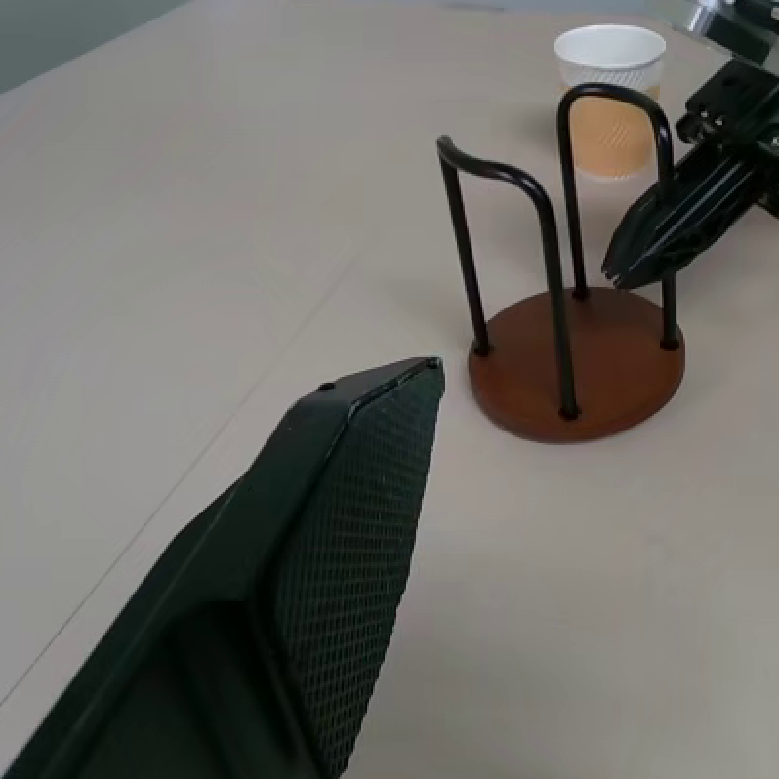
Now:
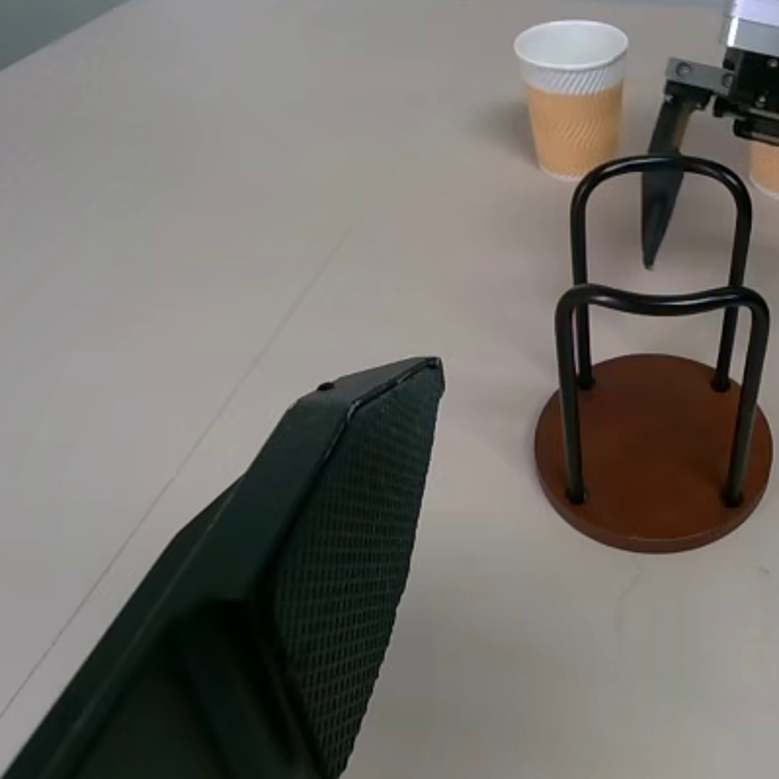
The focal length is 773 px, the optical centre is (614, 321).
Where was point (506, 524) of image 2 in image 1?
[524, 501]
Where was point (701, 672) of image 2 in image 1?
[715, 653]
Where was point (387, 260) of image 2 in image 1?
[418, 247]
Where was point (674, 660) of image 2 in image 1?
[687, 641]
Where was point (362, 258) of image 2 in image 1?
[393, 245]
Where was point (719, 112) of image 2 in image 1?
moved
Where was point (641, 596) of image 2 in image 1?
[656, 577]
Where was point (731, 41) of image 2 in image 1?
moved
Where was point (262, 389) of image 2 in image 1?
[290, 363]
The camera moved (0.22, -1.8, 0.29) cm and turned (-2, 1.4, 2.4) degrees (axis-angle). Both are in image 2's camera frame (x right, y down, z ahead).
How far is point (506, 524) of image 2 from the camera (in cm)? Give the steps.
In image 1: (524, 501)
Lens distortion: small
Corrected for the turn = (524, 501) rotated by (2, -1.4, -2.4) degrees = (513, 477)
Parallax in y = 477 − 524 = -47 px
Pixels from centre = 477 − 321 = 156 px
Depth = (focal length × move down − pixels from centre × move ahead) / parallax = (773 × (-1.8) − 156 × 0.29) / (-47) = (-1391.4 − 45.24) / (-47) = -1436.64 / (-47) = 30.6 cm
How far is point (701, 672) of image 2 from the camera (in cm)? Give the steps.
In image 1: (715, 653)
Lens distortion: small
Corrected for the turn = (715, 653) rotated by (2, -1.4, -2.4) degrees = (708, 617)
Parallax in y = 617 − 672 = -55 px
Pixels from centre = 617 − 321 = 296 px
Depth = (focal length × move down − pixels from centre × move ahead) / parallax = (773 × (-1.8) − 296 × 0.29) / (-55) = (-1391.4 − 85.84) / (-55) = -1477.24 / (-55) = 26.9 cm
